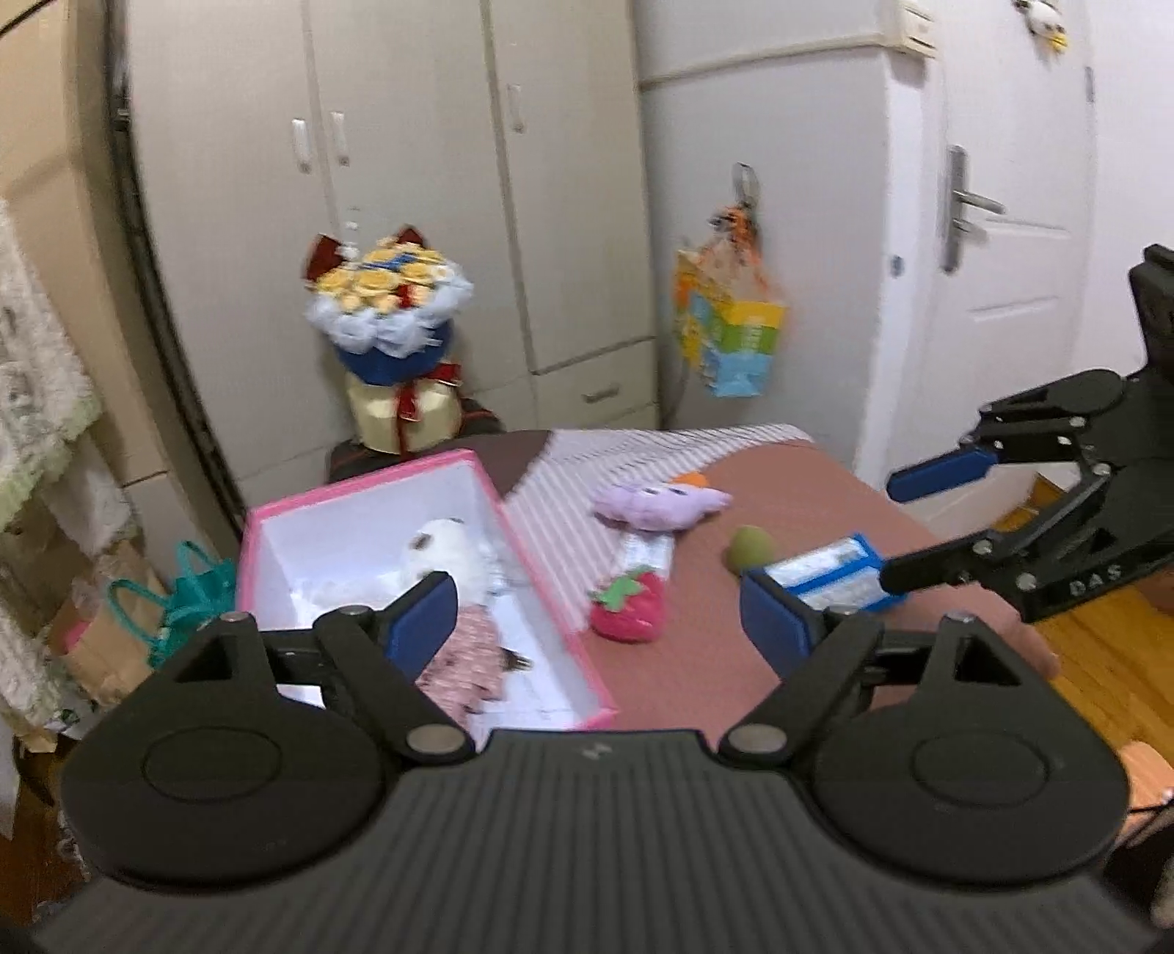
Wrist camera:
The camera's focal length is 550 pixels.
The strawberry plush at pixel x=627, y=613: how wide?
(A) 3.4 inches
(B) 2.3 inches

B

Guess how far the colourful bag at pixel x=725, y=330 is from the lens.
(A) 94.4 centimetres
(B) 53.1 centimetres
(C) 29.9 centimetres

A

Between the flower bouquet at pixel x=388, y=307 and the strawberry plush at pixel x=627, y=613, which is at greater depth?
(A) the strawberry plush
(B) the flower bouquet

B

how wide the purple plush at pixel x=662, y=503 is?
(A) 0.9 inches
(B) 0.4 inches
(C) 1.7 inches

C

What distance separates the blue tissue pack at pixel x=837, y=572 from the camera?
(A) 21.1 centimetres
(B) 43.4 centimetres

B

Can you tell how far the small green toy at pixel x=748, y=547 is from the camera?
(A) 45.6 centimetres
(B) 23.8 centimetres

A

